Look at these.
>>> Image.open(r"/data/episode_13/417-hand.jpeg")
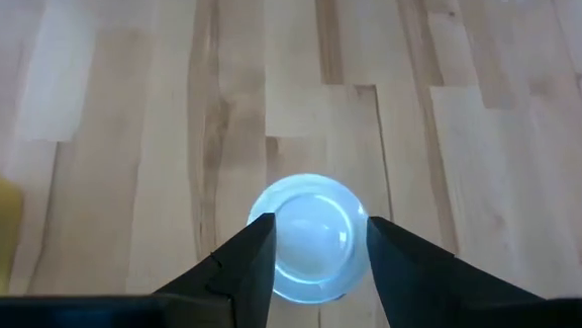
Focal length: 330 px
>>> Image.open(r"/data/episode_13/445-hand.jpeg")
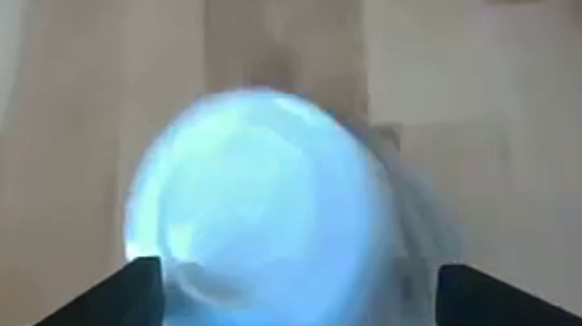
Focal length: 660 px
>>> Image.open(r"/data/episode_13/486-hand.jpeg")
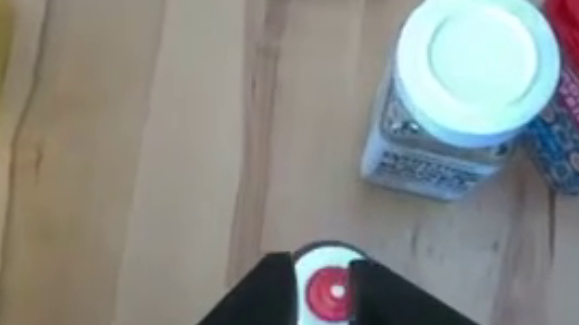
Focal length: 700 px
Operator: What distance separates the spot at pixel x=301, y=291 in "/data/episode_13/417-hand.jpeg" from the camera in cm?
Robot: Maybe 11.3 cm.
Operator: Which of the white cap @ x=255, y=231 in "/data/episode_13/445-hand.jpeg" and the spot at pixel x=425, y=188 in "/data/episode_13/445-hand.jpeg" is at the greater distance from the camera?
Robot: The more distant is the spot at pixel x=425, y=188 in "/data/episode_13/445-hand.jpeg".
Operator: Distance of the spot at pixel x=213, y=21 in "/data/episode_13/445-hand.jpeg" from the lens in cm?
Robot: Around 24.6 cm.
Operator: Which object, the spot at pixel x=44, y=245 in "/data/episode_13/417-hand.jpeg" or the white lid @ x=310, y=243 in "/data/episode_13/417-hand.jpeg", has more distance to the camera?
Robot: The spot at pixel x=44, y=245 in "/data/episode_13/417-hand.jpeg" lies farther out.
